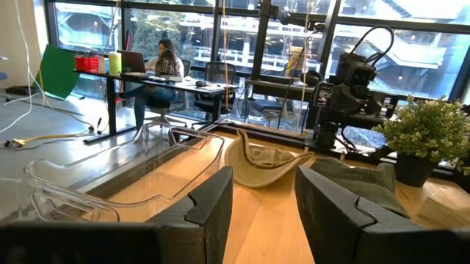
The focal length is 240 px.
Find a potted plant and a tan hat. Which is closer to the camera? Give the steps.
Potted plant: pixel (427, 135), depth ≈ 52.3 cm
Tan hat: pixel (268, 158), depth ≈ 62.6 cm
Compare the depths: 52.3 < 62.6
Answer: potted plant
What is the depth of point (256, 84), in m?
1.24
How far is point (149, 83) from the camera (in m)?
2.13
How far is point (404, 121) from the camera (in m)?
0.56
